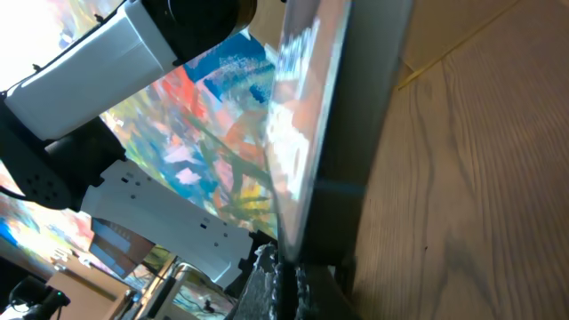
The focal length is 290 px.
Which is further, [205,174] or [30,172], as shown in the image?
[205,174]

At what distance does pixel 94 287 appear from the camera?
3318mm

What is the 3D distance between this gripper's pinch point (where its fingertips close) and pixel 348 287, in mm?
387

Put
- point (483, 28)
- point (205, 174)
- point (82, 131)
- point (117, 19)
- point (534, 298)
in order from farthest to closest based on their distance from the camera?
point (205, 174) > point (483, 28) > point (82, 131) > point (534, 298) > point (117, 19)

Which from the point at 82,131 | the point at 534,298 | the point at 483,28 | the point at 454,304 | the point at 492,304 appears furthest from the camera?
the point at 483,28

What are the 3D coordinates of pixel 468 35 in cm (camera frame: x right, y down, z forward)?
(39.6, -26.2, 60.4)

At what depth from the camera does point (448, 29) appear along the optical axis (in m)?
0.612

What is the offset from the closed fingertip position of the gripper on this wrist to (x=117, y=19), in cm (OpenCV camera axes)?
(-12.0, -13.7, 11.5)

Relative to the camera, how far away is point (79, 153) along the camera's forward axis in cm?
30.9

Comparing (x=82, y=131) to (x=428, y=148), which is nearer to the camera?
(x=82, y=131)

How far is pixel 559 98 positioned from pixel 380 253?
0.293 m

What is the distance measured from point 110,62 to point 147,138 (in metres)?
1.086

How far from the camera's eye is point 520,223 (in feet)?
0.942

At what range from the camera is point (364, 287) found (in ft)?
1.337

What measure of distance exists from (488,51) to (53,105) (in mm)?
651

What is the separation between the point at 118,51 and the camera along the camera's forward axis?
0.729 feet

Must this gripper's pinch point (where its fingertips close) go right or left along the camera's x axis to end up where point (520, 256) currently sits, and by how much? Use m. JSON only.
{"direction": "right", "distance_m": 0.225}

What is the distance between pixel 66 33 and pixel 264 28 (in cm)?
74.3

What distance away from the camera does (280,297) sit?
6.7cm

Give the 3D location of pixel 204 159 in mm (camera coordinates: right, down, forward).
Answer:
(-323, 4, 1198)

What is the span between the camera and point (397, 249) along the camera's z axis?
1.319 ft

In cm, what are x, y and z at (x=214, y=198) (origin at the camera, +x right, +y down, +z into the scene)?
(-31.7, 18.9, 136.2)

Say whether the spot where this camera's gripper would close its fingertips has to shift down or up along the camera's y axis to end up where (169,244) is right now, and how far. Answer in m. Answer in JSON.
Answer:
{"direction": "down", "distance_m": 0.066}

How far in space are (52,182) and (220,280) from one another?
20.7 centimetres

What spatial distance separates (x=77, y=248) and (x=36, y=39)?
7.347 feet

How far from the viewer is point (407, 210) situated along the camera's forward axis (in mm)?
434
